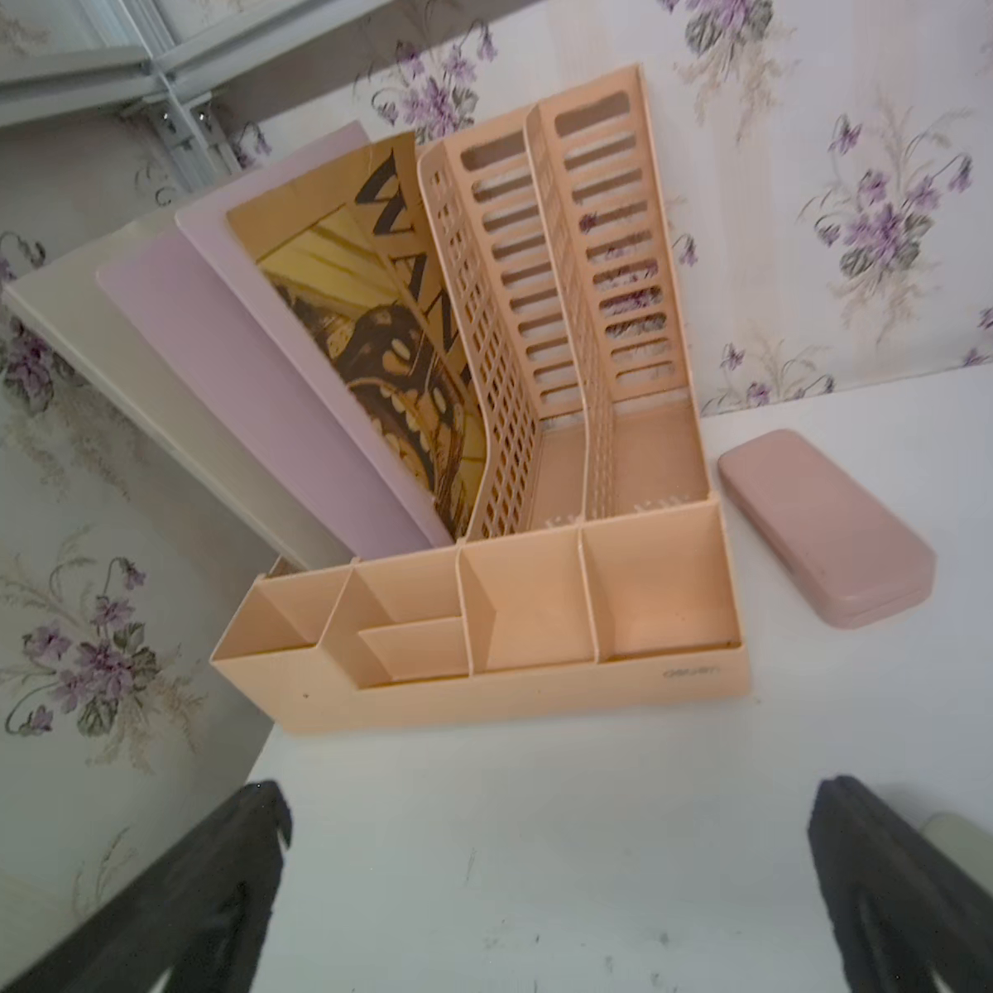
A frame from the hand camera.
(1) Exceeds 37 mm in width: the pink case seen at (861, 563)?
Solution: yes
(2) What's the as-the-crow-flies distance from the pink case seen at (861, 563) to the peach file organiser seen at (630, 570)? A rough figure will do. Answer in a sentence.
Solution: Between the pink case seen at (861, 563) and the peach file organiser seen at (630, 570), the distance is 138 mm.
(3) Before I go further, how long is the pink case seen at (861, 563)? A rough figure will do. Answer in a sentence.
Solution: The physical length of the pink case seen at (861, 563) comes to roughly 157 mm.
